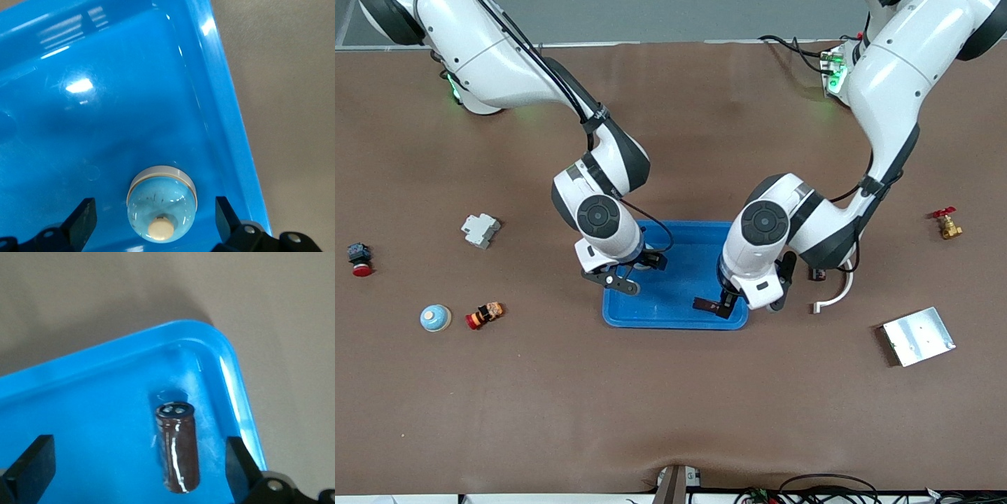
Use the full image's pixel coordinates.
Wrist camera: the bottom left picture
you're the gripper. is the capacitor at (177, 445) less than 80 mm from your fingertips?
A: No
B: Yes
B: Yes
